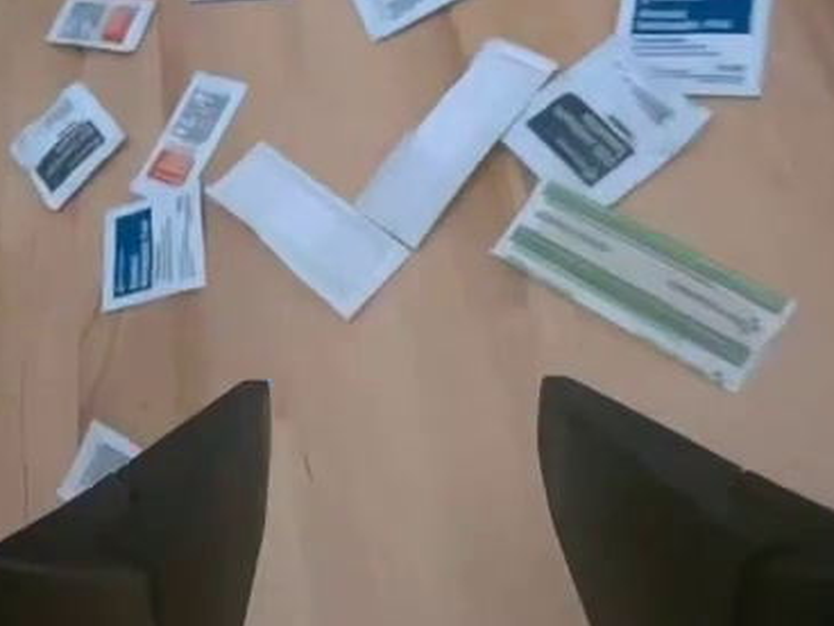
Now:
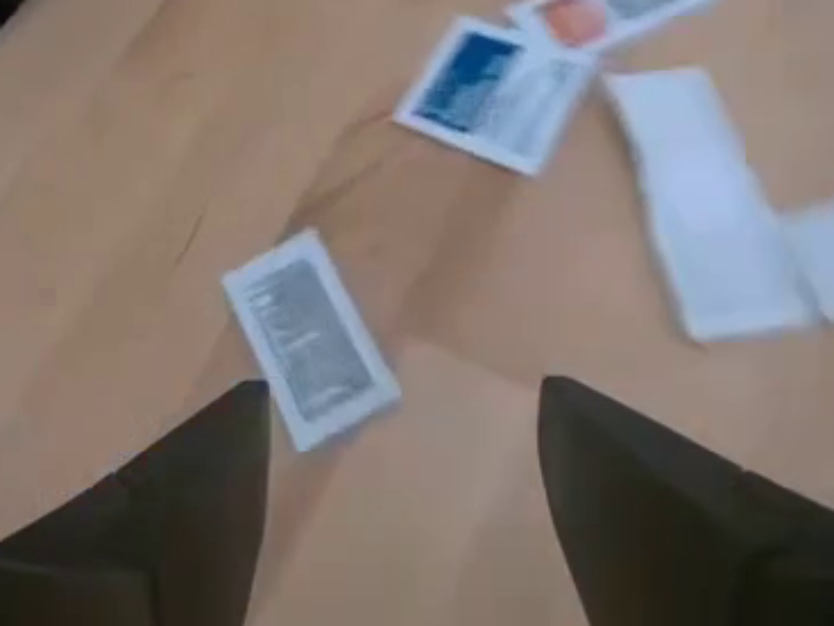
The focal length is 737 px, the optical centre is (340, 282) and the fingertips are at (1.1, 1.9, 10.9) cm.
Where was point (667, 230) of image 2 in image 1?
[293, 259]
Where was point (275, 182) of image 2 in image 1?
[56, 406]
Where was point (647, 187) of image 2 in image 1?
[266, 240]
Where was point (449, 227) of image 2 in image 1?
[175, 355]
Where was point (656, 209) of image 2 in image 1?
[278, 251]
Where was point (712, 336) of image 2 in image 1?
[357, 309]
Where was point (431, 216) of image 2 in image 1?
[161, 356]
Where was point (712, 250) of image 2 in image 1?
[329, 252]
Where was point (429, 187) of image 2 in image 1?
[150, 338]
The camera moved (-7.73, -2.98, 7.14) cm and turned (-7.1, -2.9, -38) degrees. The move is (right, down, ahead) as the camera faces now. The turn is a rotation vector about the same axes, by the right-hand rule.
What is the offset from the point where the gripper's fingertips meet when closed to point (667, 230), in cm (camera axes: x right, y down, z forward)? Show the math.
Same point in image 1: (293, 259)
Lens distortion: small
With the camera's turn undone = (293, 259) rotated by (7.1, 2.9, 38) degrees = (381, 161)
Shift in x = 381 - 667 = -286 px
Pixels from centre = 381 - 340 = 41 px
Depth = (focal length * move right - pixels from centre * move ahead) / shift = (737 * (-7.73) - 41 * 7.14) / (-286) = (-5697.01 - 292.74) / (-286) = -5989.75 / (-286) = 20.9 cm
Right of the camera = (x - centre x) * depth / focal length = (667 - 340) * 20.9 / 737 = 9.3 cm
Down from the camera = (y - centre y) * depth / focal length = (230 - 282) * 20.9 / 737 = -1.5 cm
From the fingertips = (right, down, depth) - fingertips = (9.3, -1.5, 20.9) - (1.1, 1.9, 10.9) = (8.2, -3.4, 10.0) cm
Between the fingers? no
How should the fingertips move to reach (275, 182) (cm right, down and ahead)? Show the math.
Same point in image 1: (56, 406)
Lens distortion: small
With the camera's turn undone = (56, 406) rotated by (7.1, 2.9, 38) degrees = (108, 133)
Shift in x = 108 - 275 = -167 px
Pixels from centre = 108 - 340 = -232 px
Depth = (focal length * move right - pixels from centre * move ahead) / shift = (737 * (-7.73) - (-232) * 7.14) / (-167) = (-5697.01 - (-1656.48)) / (-167) = -4040.53 / (-167) = 24.2 cm
Right of the camera = (x - centre x) * depth / focal length = (275 - 340) * 24.2 / 737 = -2.1 cm
Down from the camera = (y - centre y) * depth / focal length = (182 - 282) * 24.2 / 737 = -3.3 cm
From the fingertips = (right, down, depth) - fingertips = (-2.1, -3.3, 24.2) - (1.1, 1.9, 10.9) = (-3.2, -5.2, 13.3) cm
Between the fingers? no
